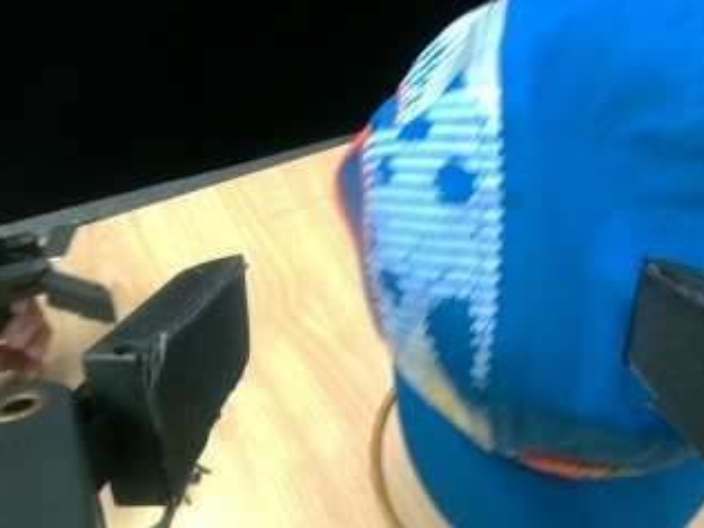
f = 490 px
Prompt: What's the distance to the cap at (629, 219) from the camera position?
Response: 0.111 metres

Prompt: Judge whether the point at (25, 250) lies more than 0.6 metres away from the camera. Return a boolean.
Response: false

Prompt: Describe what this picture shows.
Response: A blue cap with a pale striped panel is seen up close between dark gripper fingers over a light wood-grain surface, with part of a hand and another dark device at the left edge.

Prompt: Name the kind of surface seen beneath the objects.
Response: A light wood-grain surface

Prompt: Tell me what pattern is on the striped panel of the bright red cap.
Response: The cap is blue, not red; its striped panel has blue star-like shapes.

